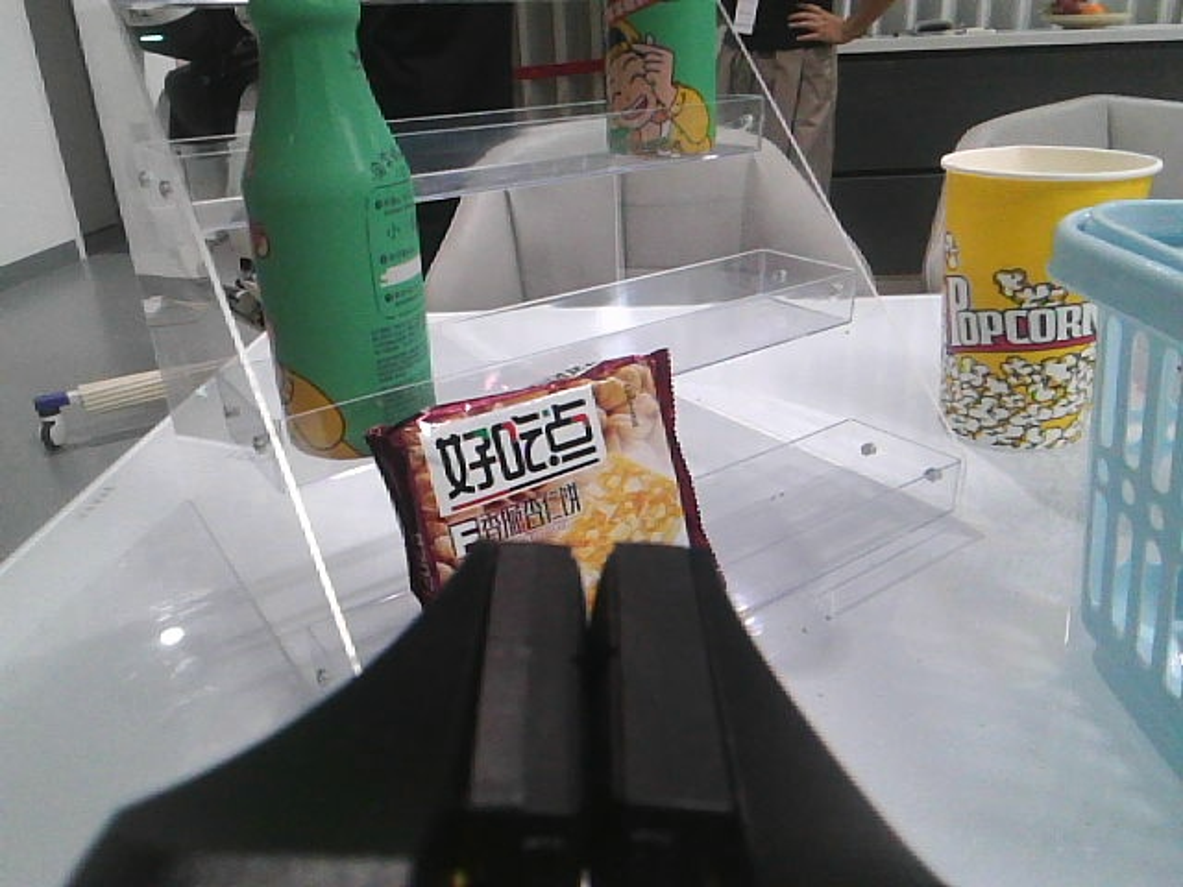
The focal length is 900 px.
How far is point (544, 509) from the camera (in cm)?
37.1
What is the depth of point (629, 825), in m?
0.069
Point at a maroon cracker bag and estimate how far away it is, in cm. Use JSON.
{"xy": [544, 472], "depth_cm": 37.1}
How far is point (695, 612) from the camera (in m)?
0.098
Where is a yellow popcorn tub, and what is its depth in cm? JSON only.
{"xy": [1019, 296], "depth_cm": 54.2}
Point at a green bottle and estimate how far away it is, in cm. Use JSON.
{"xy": [335, 222], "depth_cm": 34.4}
